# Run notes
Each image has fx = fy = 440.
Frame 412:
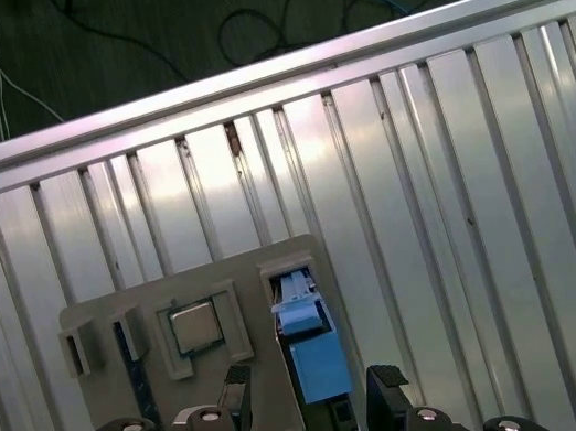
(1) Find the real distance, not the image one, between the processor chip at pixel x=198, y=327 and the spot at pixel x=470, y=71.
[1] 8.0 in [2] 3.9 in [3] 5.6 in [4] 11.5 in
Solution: [4] 11.5 in
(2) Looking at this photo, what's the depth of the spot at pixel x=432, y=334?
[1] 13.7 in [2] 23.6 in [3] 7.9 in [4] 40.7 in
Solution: [1] 13.7 in
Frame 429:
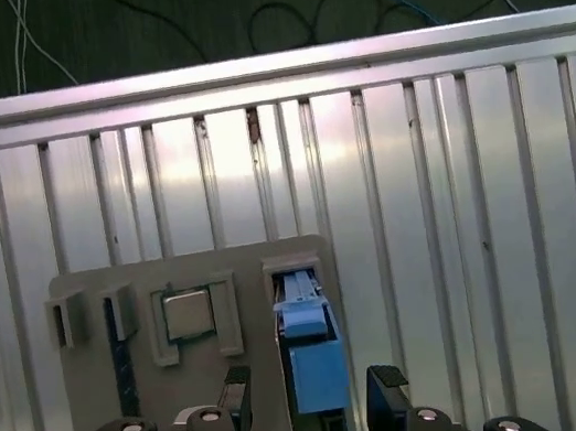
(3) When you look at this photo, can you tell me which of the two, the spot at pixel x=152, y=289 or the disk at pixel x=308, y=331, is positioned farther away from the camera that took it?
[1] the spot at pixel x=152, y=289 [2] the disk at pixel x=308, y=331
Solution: [1] the spot at pixel x=152, y=289
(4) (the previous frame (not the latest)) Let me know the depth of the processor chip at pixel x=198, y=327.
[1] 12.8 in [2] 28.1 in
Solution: [1] 12.8 in
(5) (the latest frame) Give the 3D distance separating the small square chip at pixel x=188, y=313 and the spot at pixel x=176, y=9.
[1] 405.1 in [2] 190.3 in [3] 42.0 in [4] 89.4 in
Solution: [3] 42.0 in
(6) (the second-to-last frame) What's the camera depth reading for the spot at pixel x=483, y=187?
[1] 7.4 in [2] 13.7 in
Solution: [2] 13.7 in
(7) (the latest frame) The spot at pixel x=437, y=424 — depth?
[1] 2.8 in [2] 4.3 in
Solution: [2] 4.3 in
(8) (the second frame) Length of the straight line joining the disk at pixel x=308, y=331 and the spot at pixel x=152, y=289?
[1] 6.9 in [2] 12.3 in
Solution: [1] 6.9 in
